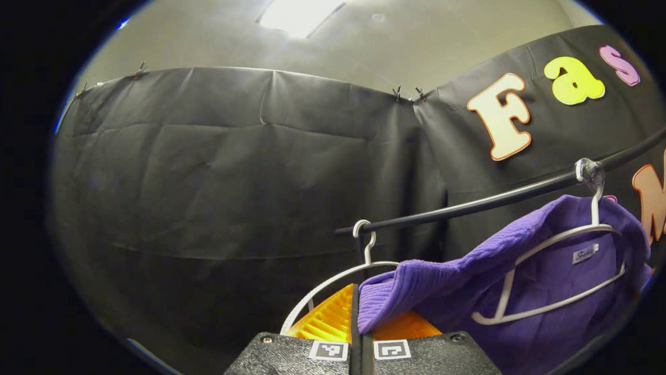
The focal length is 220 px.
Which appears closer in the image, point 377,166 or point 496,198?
point 496,198

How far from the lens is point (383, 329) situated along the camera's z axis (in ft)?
0.254

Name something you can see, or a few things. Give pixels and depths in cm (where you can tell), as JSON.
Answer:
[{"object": "empty white hanger", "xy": [333, 275]}, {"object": "black rail", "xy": [488, 202], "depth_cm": 20.6}, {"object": "purple ribbed garment", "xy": [534, 288]}]

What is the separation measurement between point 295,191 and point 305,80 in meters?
0.505

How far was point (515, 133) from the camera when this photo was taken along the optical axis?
1.572 ft

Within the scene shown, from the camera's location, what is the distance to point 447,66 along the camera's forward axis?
81.0cm

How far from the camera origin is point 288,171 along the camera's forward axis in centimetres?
51.5

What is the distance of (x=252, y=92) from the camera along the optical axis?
0.584m

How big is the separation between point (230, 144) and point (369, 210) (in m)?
0.424

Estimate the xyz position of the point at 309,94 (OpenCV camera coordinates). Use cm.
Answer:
(-9.0, -36.8, 67.7)

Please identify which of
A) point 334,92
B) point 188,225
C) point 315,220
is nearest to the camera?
point 188,225

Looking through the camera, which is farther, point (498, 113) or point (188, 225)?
point (498, 113)

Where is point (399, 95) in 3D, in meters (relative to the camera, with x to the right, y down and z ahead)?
(0.319, -0.530, 0.933)

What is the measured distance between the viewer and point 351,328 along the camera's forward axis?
0.078 meters

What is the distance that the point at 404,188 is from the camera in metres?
0.680

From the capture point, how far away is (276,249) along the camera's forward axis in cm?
43.1

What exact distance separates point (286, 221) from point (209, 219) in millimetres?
175

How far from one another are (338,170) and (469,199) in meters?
0.481
